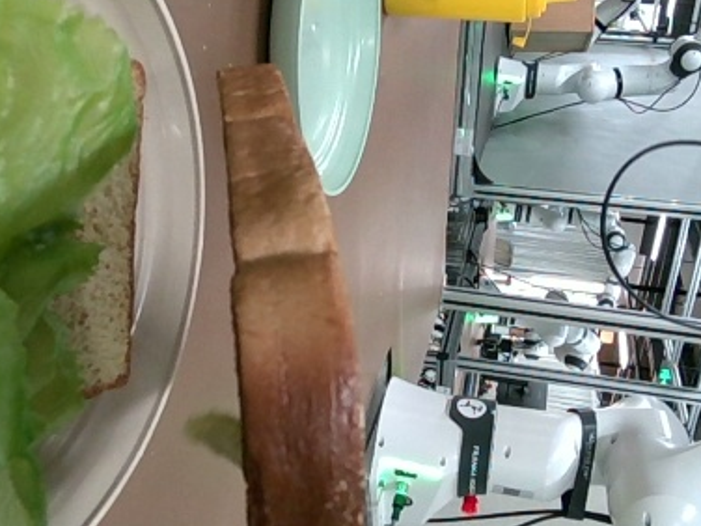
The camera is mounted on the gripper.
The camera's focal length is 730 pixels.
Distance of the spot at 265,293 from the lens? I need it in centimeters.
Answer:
Maybe 12.5 cm.
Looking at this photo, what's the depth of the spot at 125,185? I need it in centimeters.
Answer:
24.4 cm from the camera.
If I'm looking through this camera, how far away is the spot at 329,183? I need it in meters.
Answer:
The depth is 0.524 m.
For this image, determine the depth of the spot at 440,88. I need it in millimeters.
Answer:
Estimated at 1224 mm.
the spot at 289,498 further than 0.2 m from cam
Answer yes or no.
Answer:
no
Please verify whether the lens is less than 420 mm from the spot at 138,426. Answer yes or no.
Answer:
yes
